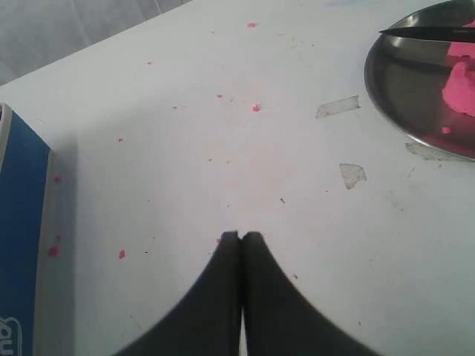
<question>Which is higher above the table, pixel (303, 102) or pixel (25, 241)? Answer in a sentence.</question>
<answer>The one that's higher is pixel (25, 241).</answer>
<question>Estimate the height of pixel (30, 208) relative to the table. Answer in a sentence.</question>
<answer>Measured up from the table, pixel (30, 208) is at 2.8 centimetres.</answer>
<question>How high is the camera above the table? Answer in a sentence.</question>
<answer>The lens's height over the table is 30.6 centimetres.</answer>
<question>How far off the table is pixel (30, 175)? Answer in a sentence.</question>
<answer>Relative to the table, the height of pixel (30, 175) is 3.7 centimetres.</answer>
